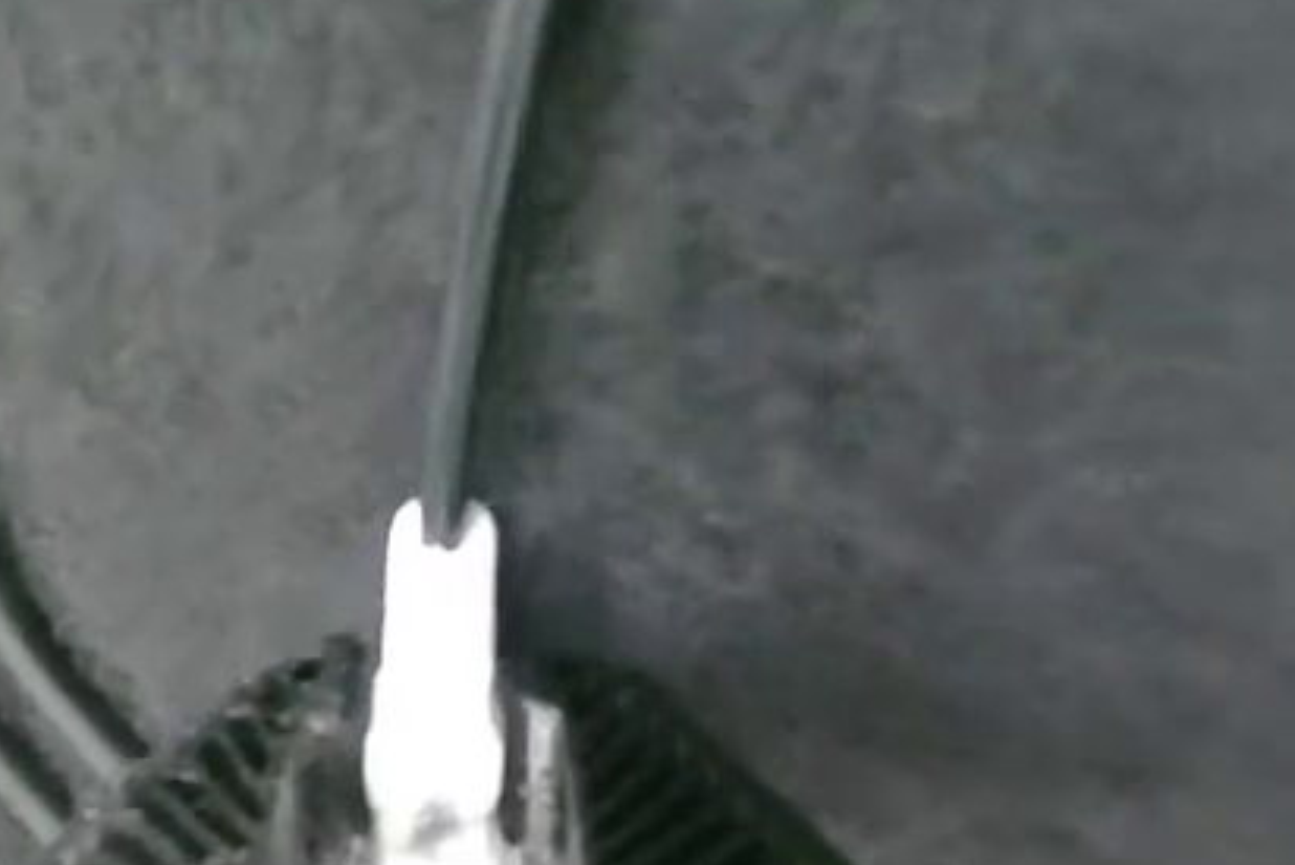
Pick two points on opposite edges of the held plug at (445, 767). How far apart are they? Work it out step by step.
True size ≈ 1.2 cm
Opposite edges: (362, 756), (505, 775)
Size in the image = √((505 − 362)² + (775 − 756)²) = 144 px
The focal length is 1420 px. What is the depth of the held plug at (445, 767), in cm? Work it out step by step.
Distance = focal length × true size ÷ size in the image = 1420 × 1.2 ÷ 144 = 11.8 cm
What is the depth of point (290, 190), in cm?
9.6
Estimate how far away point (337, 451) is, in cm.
11.0
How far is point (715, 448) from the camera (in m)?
0.098
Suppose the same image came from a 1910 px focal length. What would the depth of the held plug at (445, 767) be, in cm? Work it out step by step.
Distance = focal length × true size ÷ size in the image = 1910 × 1.2 ÷ 144 = 15.9 cm
